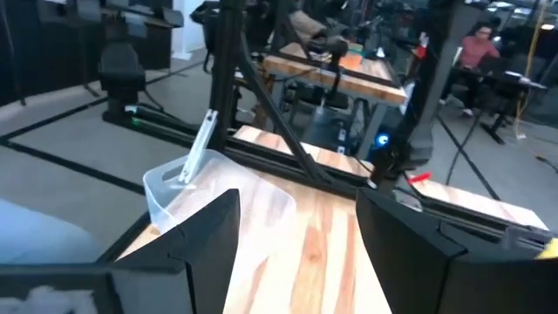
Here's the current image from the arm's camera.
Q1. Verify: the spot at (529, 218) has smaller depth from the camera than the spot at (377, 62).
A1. yes

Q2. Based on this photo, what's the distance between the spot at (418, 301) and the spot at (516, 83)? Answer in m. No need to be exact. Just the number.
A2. 4.7

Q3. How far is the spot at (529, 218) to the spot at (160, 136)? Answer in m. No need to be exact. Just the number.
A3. 0.9

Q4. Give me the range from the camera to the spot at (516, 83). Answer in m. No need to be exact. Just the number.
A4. 3.5

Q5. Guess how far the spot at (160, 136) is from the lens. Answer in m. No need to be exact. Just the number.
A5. 0.7

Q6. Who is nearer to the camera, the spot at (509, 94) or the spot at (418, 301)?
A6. spot at (418, 301)

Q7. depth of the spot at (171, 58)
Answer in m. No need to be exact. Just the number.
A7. 3.6

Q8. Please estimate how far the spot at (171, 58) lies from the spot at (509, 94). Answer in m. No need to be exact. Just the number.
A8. 4.5

